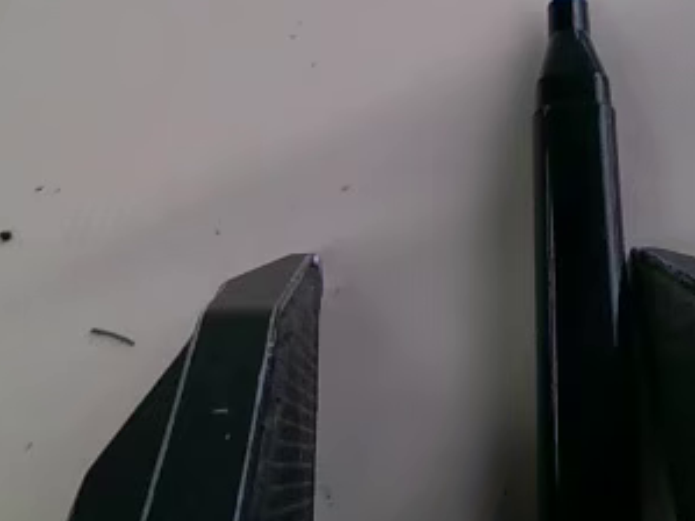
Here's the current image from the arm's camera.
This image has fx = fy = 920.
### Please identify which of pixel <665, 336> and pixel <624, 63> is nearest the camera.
Pixel <665, 336>.

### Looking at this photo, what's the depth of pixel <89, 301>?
Roughly 0.111 m.

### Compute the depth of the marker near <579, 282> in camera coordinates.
Roughly 0.097 m.

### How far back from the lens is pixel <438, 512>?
Roughly 0.095 m.

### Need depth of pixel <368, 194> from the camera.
Roughly 0.110 m.

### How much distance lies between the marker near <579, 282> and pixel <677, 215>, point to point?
Roughly 0.016 m.

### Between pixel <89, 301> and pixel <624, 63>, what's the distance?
Roughly 0.072 m.

